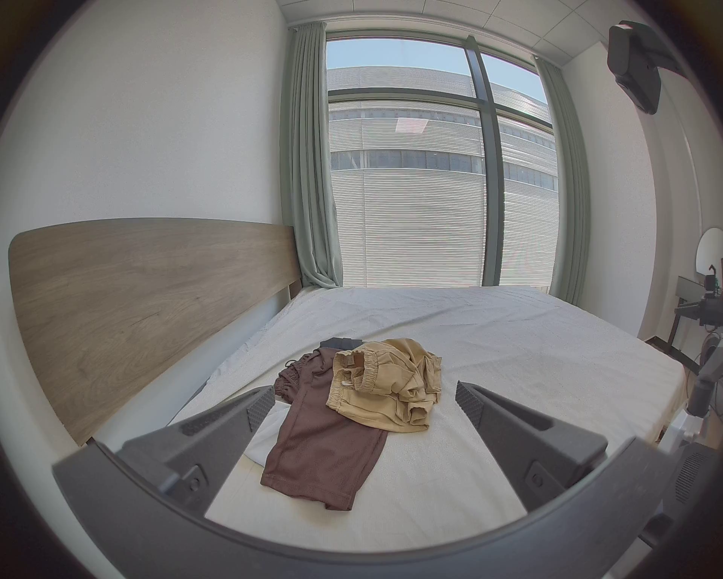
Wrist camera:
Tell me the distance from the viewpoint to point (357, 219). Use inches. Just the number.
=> 58
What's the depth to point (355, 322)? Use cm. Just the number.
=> 89
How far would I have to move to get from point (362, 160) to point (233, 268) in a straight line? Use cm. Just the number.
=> 126
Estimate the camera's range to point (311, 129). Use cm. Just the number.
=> 113
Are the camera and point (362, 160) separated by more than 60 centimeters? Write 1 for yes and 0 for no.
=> 1
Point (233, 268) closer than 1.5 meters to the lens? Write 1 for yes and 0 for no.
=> 1
